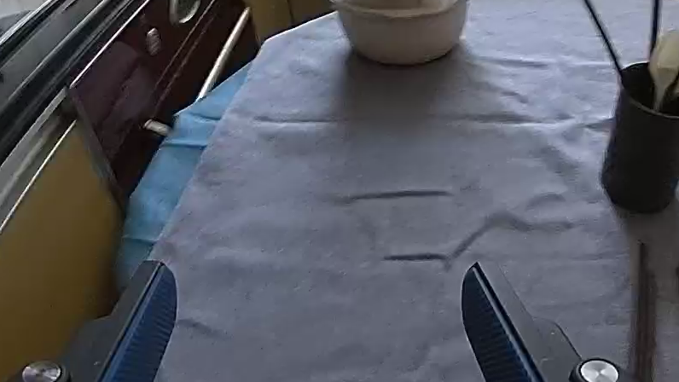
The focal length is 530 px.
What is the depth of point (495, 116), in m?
0.51
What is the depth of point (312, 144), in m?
0.52
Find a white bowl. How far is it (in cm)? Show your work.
Position in the image: (393, 37)
Edge pixels: (340, 22), (464, 26)
Apparent size = √((464 − 340)² + (26 − 22)²) = 124 px
Physical size ≈ 14.6 cm
Distance from the camera = focal length × physical size / apparent size = 530 × 14.6 / 124 = 62.4 cm
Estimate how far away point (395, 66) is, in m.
0.61
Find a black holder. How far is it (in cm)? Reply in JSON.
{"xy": [649, 144], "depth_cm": 34.2}
